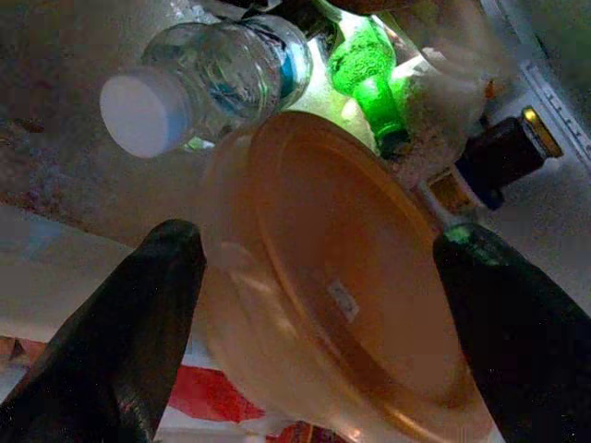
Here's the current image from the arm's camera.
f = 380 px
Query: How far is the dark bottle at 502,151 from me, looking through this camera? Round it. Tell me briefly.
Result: That's 40 centimetres.
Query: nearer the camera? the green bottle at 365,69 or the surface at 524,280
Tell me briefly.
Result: The surface at 524,280 is in front.
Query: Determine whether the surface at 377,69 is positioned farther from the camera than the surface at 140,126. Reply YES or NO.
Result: YES
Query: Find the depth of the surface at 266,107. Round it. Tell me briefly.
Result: I'd say 19 centimetres.
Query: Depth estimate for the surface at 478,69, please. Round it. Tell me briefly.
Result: Looks like 34 centimetres.
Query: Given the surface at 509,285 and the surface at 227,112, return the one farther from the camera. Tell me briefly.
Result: That's the surface at 227,112.
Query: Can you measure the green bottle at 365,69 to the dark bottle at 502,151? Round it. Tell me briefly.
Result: About 18 centimetres.
